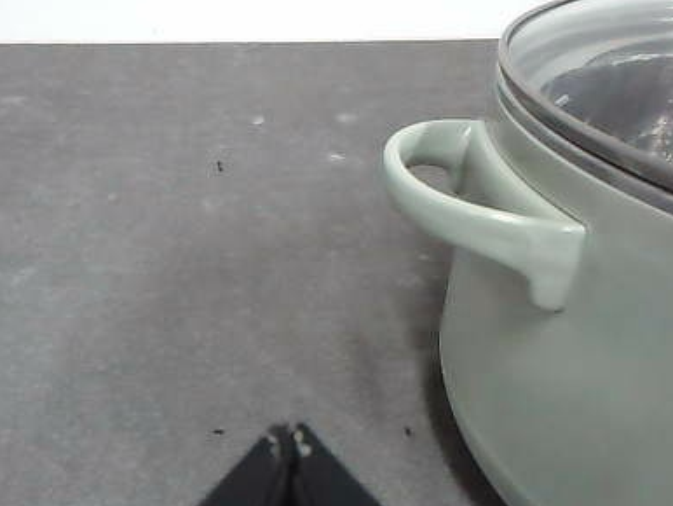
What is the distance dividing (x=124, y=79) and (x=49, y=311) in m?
0.339

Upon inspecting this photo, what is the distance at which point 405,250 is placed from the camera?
0.423m

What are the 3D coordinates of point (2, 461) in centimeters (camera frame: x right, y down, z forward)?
(-12.2, 7.6, 28.2)

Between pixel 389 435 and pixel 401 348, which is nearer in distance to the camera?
pixel 389 435

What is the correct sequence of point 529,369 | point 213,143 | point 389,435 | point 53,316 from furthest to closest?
point 213,143, point 53,316, point 389,435, point 529,369

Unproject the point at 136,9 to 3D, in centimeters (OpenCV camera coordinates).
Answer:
(-18.2, -22.2, 72.5)

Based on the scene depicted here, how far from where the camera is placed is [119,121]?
0.571 m

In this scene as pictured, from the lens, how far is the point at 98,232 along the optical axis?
42.9 centimetres

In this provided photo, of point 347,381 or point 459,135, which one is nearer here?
point 459,135

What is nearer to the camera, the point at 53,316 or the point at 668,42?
the point at 668,42

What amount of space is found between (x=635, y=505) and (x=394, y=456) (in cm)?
10.2

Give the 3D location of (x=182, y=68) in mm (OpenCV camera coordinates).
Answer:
(-132, -157, 678)

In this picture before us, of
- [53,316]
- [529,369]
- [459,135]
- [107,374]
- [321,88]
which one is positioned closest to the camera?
[529,369]

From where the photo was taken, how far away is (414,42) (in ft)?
2.460

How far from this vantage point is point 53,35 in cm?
72.6

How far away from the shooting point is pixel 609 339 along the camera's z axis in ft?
0.649

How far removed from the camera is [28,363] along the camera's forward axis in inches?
13.01

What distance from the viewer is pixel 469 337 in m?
0.257

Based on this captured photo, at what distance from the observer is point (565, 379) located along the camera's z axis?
213mm

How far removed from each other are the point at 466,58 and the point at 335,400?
474 millimetres

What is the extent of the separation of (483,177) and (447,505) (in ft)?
0.386

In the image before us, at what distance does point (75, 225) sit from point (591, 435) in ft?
1.031

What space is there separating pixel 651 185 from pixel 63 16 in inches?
25.85
